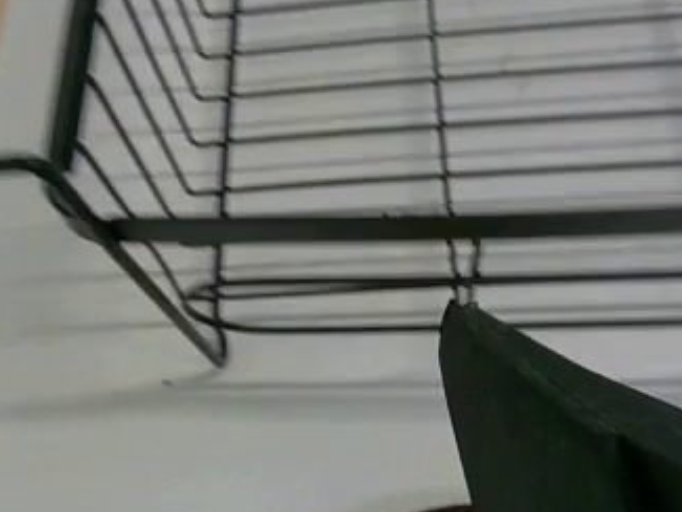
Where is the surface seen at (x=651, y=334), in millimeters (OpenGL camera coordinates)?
(123, -31, -347)

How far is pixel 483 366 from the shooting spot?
12.8 centimetres

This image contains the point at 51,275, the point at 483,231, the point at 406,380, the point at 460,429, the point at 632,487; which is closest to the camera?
the point at 632,487

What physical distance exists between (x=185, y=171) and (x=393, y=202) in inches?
4.11

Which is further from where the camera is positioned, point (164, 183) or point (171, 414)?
point (164, 183)

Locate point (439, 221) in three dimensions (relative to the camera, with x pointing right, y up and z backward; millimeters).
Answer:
(24, 9, -209)

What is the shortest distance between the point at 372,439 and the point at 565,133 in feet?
0.545

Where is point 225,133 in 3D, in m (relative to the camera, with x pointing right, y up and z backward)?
(-0.058, 0.062, -0.406)

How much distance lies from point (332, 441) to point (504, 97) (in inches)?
7.16

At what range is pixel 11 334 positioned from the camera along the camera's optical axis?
1.233 ft

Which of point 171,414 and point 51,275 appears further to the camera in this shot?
point 51,275

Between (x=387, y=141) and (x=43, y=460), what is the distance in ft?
0.704

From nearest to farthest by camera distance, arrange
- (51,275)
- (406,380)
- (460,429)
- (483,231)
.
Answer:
(460,429) < (483,231) < (406,380) < (51,275)

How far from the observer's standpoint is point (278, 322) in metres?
0.364

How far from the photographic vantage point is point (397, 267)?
14.56 inches

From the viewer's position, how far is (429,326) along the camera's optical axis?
1.172ft

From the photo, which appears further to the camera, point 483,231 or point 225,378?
point 225,378

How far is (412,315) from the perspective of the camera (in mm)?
360

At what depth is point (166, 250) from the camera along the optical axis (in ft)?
1.269

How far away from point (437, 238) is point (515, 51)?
0.751ft

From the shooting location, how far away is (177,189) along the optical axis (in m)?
0.400

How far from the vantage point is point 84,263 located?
0.388 meters

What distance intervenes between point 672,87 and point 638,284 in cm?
10.1
